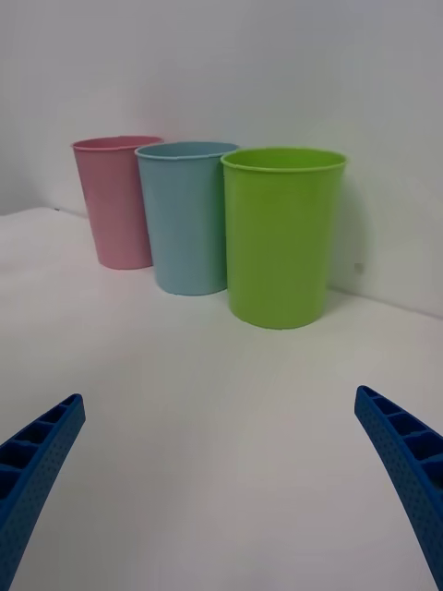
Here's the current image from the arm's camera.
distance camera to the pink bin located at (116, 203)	62.8 centimetres
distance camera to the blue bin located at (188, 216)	53.5 centimetres
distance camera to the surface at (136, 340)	50.6 centimetres
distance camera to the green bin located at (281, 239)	44.9 centimetres
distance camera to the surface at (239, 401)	40.3 centimetres
